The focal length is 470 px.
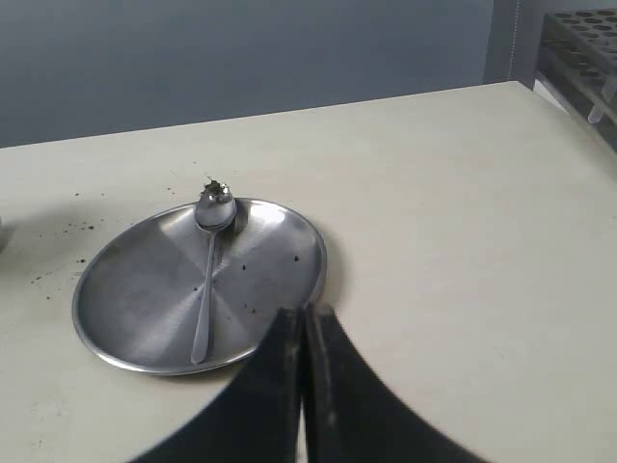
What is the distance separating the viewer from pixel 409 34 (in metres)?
0.866

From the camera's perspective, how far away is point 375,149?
0.578 m

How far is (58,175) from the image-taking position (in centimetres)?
60.6

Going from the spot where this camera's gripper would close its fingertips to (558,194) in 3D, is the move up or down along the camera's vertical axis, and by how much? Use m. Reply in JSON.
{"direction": "up", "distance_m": 0.050}

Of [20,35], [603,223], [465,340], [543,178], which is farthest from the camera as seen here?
[20,35]

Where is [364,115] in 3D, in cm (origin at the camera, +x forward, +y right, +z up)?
(66.0, 8.0, 13.5)

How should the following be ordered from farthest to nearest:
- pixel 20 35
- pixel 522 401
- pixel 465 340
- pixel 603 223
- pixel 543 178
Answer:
1. pixel 20 35
2. pixel 543 178
3. pixel 603 223
4. pixel 465 340
5. pixel 522 401

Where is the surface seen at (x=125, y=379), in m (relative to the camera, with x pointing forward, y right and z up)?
(0.340, -0.129, -0.118)

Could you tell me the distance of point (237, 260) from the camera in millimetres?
425

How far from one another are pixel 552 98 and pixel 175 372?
1.927 ft

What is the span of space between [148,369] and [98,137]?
1.510ft

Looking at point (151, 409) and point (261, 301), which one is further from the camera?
point (261, 301)

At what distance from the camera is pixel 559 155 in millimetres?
524

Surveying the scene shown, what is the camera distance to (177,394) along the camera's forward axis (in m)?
0.325

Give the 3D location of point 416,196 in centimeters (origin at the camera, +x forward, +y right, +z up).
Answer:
(48.8, 11.2, 1.7)

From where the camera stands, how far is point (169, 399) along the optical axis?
1.060ft

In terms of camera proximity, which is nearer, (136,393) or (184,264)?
(136,393)

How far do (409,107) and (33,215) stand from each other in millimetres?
490

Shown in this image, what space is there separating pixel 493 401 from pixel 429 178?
0.264 metres

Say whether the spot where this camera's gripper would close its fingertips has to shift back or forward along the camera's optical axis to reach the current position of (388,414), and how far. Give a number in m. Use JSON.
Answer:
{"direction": "back", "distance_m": 0.049}

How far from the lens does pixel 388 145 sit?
58.4cm

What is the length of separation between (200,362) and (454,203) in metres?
0.284

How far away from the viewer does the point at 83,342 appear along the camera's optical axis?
0.348 meters

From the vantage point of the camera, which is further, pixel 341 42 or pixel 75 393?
pixel 341 42

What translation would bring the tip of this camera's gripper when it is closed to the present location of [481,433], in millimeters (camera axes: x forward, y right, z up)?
(163, 103, -98)

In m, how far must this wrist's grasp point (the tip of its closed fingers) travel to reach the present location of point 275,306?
0.260

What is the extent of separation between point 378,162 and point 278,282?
8.71 inches
